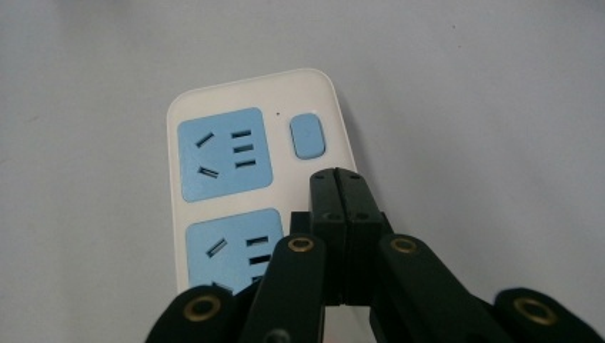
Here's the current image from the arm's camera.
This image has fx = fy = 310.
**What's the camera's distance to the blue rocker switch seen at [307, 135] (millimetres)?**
119mm

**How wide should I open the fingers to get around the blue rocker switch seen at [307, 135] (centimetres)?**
1.1cm

